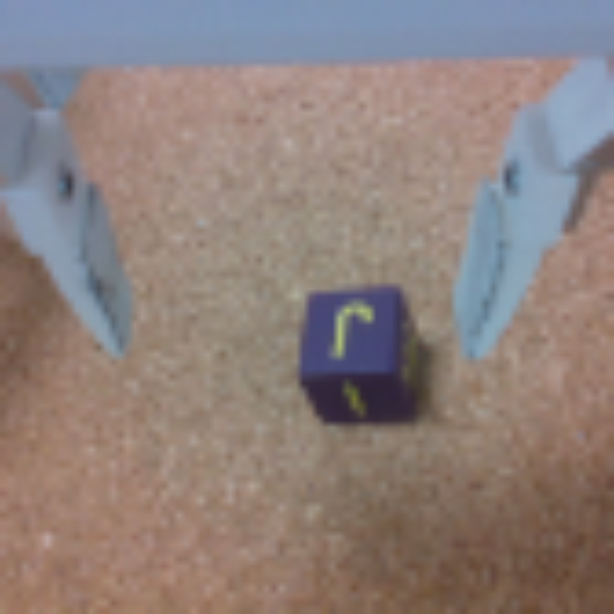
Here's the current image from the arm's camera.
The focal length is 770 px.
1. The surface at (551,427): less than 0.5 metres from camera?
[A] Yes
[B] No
A
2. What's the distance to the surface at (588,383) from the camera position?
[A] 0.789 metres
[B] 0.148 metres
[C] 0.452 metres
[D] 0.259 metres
D
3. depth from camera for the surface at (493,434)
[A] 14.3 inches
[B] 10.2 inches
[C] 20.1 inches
B
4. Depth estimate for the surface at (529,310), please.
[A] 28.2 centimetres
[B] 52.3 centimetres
A
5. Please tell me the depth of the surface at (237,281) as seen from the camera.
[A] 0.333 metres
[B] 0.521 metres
A
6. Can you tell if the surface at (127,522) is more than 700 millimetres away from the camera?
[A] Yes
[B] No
B
